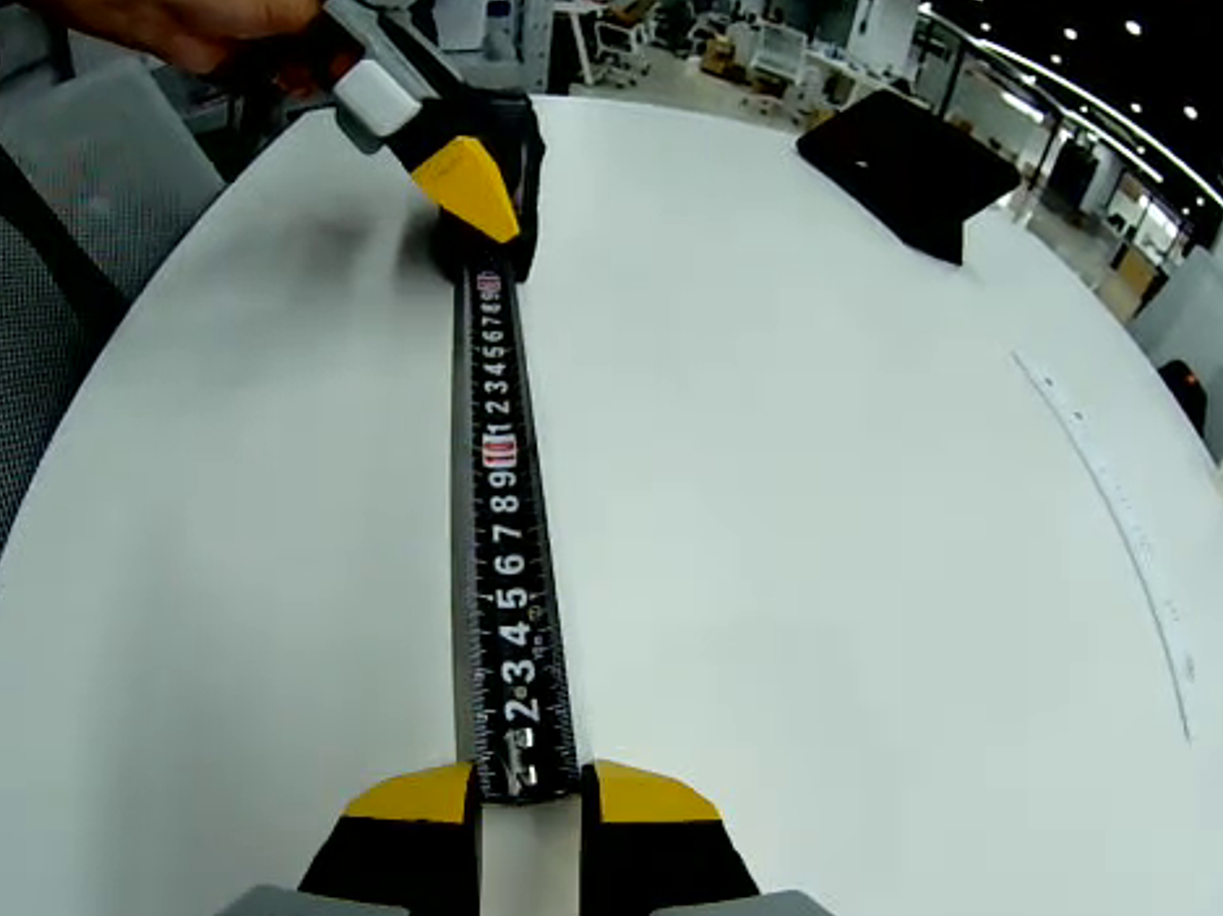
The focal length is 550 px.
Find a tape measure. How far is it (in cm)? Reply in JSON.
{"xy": [522, 747], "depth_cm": 11.7}
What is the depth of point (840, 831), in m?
0.119
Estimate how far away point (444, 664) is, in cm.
14.4
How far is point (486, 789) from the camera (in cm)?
11.0
